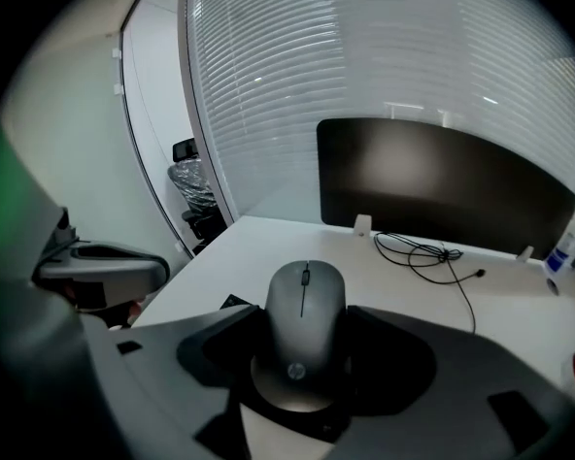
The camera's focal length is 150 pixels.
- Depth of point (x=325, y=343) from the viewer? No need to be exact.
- 7 centimetres
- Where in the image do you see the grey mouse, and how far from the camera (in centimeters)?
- (x=304, y=324), 8 centimetres
